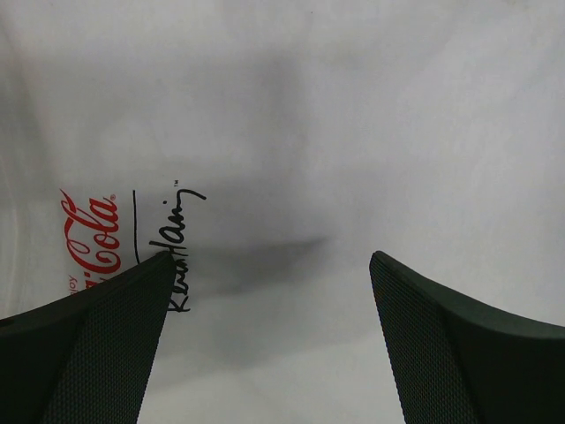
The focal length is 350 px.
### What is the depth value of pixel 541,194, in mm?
199 millimeters

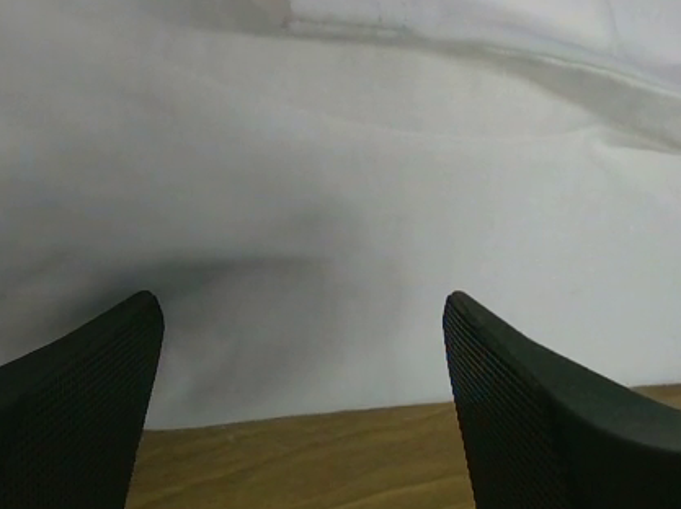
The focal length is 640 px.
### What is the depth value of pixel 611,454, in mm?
66 millimeters

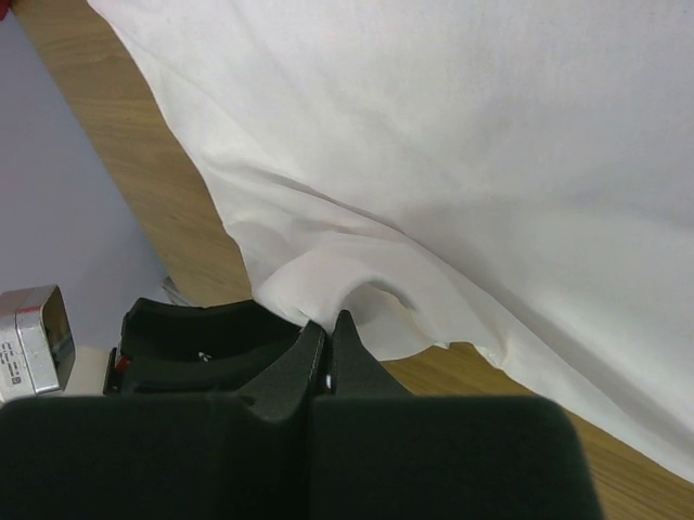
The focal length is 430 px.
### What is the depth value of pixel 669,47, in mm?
104 millimeters

